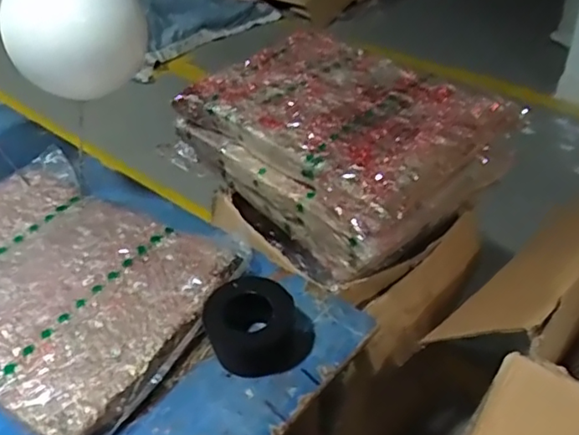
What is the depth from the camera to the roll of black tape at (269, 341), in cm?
76.0
